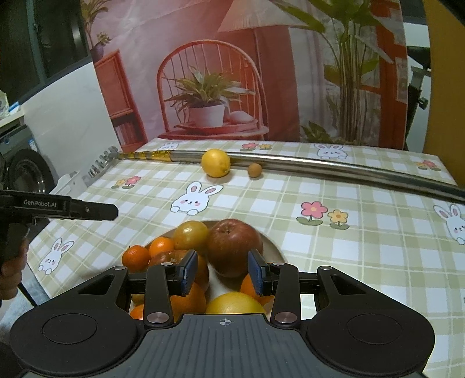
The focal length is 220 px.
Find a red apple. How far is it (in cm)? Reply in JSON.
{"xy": [234, 246], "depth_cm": 21.1}
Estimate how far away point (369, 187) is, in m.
0.314
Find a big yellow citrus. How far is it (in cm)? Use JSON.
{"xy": [237, 302], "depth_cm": 16.2}
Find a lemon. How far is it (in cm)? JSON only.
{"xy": [216, 162], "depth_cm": 40.1}
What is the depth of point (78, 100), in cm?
108.5
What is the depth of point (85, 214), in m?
0.244
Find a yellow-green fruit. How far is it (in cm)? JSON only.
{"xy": [190, 234], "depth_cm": 25.2}
